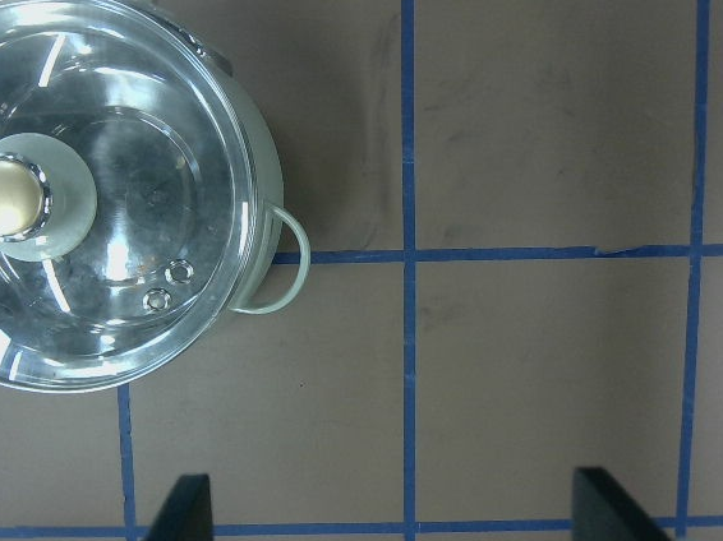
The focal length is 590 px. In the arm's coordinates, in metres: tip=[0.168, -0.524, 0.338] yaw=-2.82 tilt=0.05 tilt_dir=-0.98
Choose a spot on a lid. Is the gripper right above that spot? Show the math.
Lid: pixel (93, 202)
Where the gripper would land: (363, 316)
Offset right in the picture ≈ -0.152 m
Offset up in the picture ≈ 0.088 m
Picture right, in the arm's axes = (cos(yaw), sin(yaw)) = (cos(-2.82), sin(-2.82)) = (-0.949, -0.316)
Picture up, in the arm's axes = (-sin(yaw), cos(yaw)) = (0.316, -0.949)
Move = offset right * picture right + offset up * picture up = -0.152 * (-0.949, -0.316) + 0.088 * (0.316, -0.949) = (0.172, -0.035) m
New position = tip + move = (0.168, -0.524) + (0.172, -0.035) = (0.340, -0.559) m
Length of the move = sqrt(0.172^2 + (-0.035)^2) = 0.176 m
Lined up (within 0.02 m)? 0.176 >= 0.02, so no
